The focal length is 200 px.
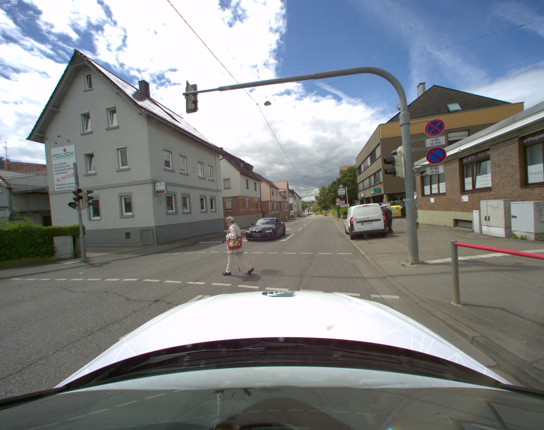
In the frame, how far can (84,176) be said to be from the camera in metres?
14.3

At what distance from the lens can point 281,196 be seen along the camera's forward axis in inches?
2170

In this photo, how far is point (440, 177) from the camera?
12.7 meters

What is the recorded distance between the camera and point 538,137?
6.71 m

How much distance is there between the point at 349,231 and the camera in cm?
1103

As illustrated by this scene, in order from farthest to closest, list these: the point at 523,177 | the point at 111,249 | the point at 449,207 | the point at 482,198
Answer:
the point at 111,249 > the point at 449,207 > the point at 482,198 > the point at 523,177

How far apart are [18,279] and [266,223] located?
1138 cm

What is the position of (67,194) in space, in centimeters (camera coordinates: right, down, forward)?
(-1508, -135, 1475)

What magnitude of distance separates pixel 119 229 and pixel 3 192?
466 inches

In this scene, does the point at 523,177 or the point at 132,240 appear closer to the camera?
the point at 523,177

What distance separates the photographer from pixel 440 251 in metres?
6.13

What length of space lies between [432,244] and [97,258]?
46.7ft

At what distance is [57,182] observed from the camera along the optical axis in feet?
49.0

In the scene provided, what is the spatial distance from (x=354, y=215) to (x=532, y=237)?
581cm

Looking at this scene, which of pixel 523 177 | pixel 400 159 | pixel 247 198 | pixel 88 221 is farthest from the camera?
pixel 247 198

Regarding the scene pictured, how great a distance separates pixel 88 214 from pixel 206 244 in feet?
30.5

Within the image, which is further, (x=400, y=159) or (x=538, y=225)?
(x=538, y=225)

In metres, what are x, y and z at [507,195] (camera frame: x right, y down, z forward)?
(9.02, -0.71, 7.94)

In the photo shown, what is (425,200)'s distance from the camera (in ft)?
47.0

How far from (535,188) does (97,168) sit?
73.4 ft

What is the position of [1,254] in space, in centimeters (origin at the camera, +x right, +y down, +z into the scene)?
(-1077, 156, 801)

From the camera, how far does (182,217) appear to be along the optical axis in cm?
1574

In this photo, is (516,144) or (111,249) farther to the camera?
(111,249)
